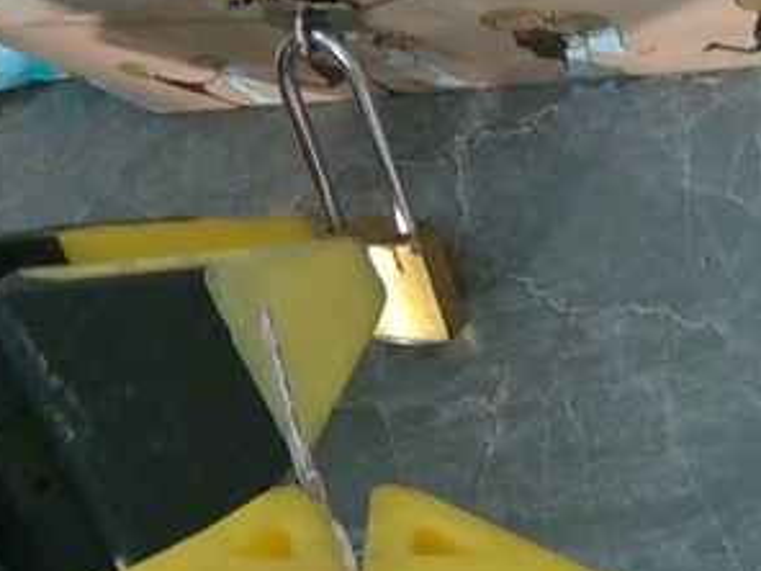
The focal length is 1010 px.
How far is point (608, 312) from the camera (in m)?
0.20
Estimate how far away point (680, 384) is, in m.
0.19
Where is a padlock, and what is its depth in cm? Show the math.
Pixel: (422, 315)
Edges: (295, 26), (435, 344)
Size in pixels = √((435 - 295)² + (344 - 26)²) = 347 px
True size ≈ 7.5 cm
Depth = focal length × true size / size in pixels = 1010 × 7.5 / 347 = 21.8 cm
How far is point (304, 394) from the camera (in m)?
0.17
